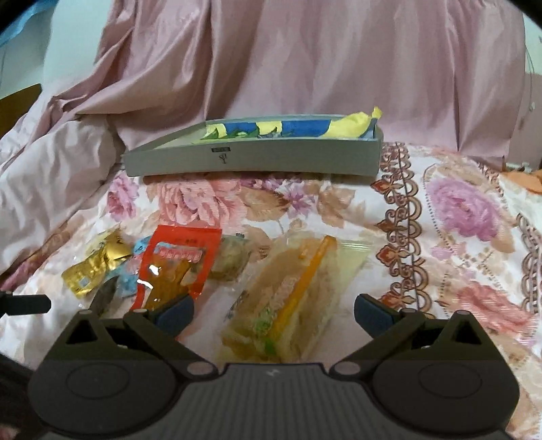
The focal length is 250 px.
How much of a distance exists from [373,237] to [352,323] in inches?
3.92

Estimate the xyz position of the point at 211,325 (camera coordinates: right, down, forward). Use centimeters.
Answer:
(-5.4, 7.7, 20.0)

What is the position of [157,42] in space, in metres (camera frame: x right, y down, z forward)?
(-0.270, -0.446, 0.404)

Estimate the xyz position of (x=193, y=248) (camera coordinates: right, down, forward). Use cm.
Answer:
(-8.0, 1.3, 23.8)

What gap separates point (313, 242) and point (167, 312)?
0.415 ft

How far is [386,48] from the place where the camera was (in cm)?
37.4

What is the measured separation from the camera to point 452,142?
0.454 m

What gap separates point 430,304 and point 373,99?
45.8cm

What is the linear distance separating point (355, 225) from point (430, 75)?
1.503 feet

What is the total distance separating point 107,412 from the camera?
33mm

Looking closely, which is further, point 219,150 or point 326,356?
point 219,150

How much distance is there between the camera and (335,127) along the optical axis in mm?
414

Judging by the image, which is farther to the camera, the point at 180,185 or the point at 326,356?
the point at 180,185

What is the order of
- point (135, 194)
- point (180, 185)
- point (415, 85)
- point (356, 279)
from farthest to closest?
point (415, 85) → point (135, 194) → point (180, 185) → point (356, 279)

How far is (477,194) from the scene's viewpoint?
0.652 feet

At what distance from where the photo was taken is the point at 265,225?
0.290 metres

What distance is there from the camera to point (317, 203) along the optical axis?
0.878 ft

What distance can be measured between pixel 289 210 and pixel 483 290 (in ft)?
0.736

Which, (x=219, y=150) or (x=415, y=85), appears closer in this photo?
(x=219, y=150)

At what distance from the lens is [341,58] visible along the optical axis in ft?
1.333

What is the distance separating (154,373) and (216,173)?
0.276 meters

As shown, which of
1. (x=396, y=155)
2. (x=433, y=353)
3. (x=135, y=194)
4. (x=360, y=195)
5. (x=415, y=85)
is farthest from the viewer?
(x=415, y=85)

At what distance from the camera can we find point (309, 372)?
54mm
